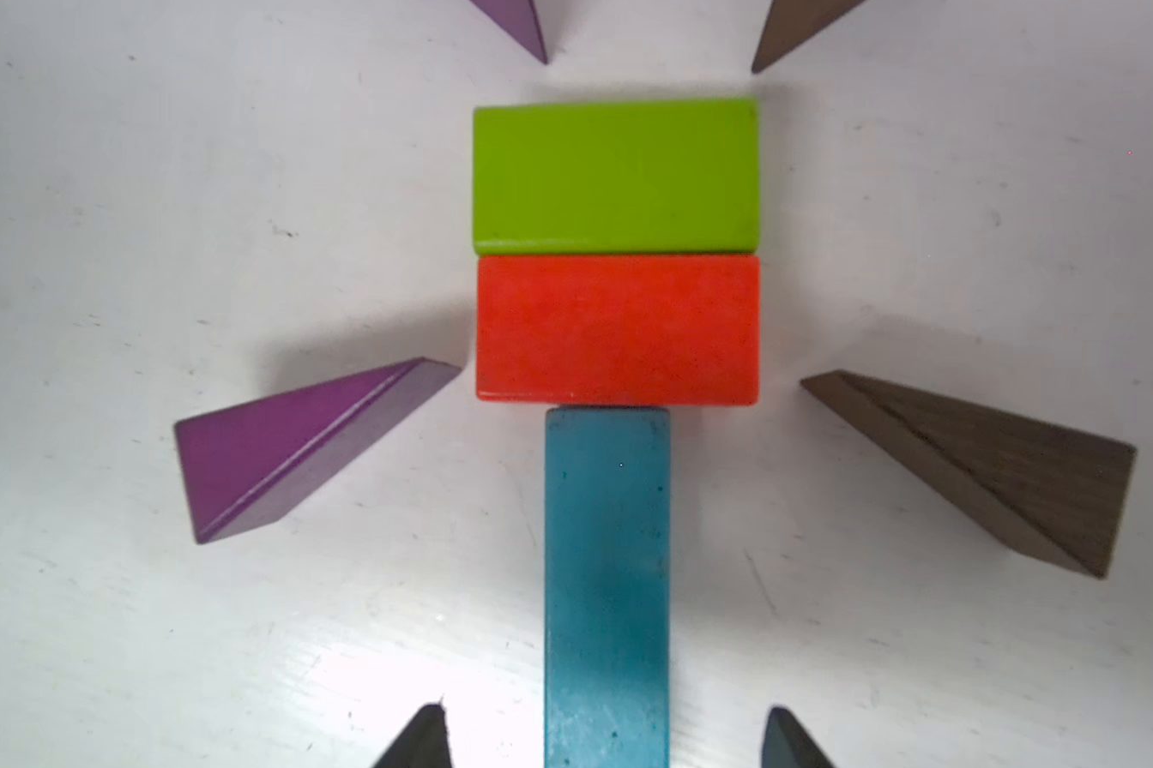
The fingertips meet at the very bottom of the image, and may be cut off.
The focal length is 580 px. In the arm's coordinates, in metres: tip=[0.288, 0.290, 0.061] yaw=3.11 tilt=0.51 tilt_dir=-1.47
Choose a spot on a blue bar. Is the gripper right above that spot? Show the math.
Blue bar: at (607, 570)
Spot straight below the gripper: (606, 652)
Error right in the picture ≈ 0.000 m
Error up in the picture ≈ 0.018 m
Picture right, in the arm's axes = (cos(yaw), sin(yaw)) = (cos(3.11), sin(3.11)) = (-1.000, 0.032)
Picture up, in the arm's axes = (-sin(yaw), cos(yaw)) = (-0.032, -1.000)
Move = error right × picture right + error up × picture up = 0.000 × (-1.000, 0.032) + 0.018 × (-0.032, -1.000) = (-0.001, -0.018) m
New position = tip + move = (0.288, 0.290) + (-0.001, -0.018) = (0.287, 0.272) m
Distance to move = √((-0.001)² + (-0.018)²) = 0.018 m
Lined up (within 0.02 m)? 0.018 < 0.02, so yes
